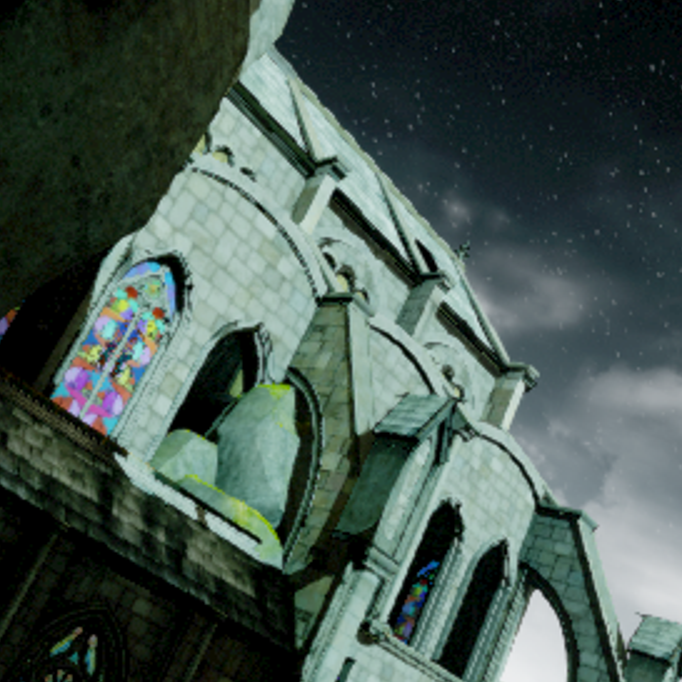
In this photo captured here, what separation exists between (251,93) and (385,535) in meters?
13.5

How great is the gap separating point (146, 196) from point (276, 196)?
14406mm

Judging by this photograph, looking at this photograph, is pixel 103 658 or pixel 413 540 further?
pixel 413 540

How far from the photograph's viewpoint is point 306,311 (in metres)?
20.4

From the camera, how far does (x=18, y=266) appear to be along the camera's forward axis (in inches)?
345

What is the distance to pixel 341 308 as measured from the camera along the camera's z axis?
20054 mm

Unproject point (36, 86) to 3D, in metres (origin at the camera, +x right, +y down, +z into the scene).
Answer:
(-3.05, -2.58, 7.66)

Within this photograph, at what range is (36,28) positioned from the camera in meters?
7.34

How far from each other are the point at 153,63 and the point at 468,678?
72.7 feet

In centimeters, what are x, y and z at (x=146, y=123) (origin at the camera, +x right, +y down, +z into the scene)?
(-233, -260, 933)

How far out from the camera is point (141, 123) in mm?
9259

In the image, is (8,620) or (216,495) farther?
(216,495)

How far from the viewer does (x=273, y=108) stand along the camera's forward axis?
25.6 meters

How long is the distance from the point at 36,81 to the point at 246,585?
33.5 ft

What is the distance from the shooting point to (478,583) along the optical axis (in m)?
27.4

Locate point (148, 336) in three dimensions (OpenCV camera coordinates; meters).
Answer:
(-7.86, -0.26, 31.70)

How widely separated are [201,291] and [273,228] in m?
2.66

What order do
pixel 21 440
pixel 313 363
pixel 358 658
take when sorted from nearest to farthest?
pixel 21 440, pixel 313 363, pixel 358 658

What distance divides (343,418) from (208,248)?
489 centimetres

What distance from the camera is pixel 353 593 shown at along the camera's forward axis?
15.1 metres

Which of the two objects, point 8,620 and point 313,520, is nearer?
point 8,620

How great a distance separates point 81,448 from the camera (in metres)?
12.7

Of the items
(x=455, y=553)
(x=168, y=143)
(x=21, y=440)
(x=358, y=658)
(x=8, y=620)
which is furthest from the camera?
(x=455, y=553)
